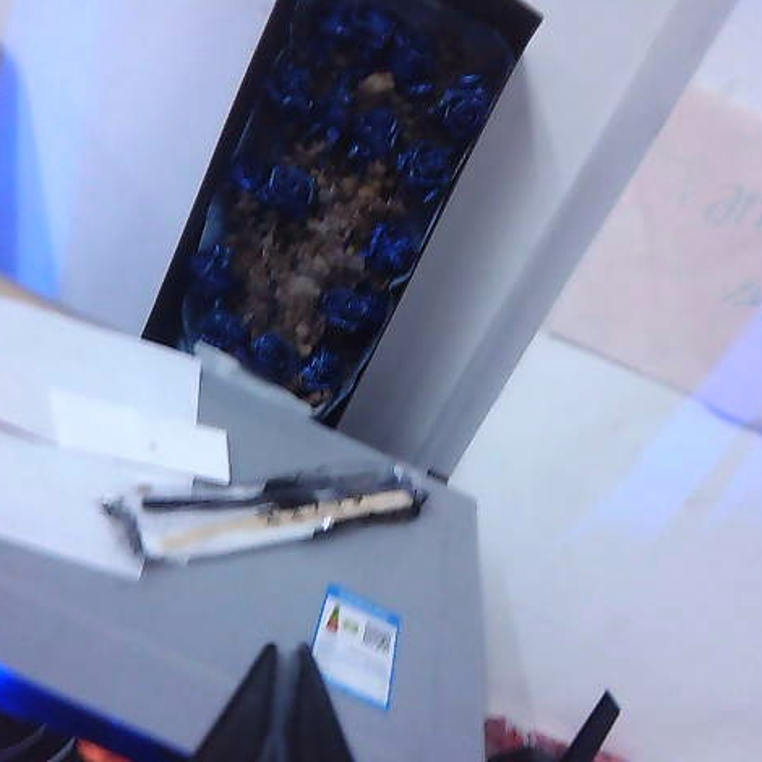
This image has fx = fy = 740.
[request] The sticker less wide than 0.07 m?
[reply] Yes
[request] depth of the flat packet
Report lengths in meters. Leave out the unit.
[reply] 0.431
[request] How far away from the viewer does the sticker sit, in meters? Leave out the unit.
[reply] 0.389
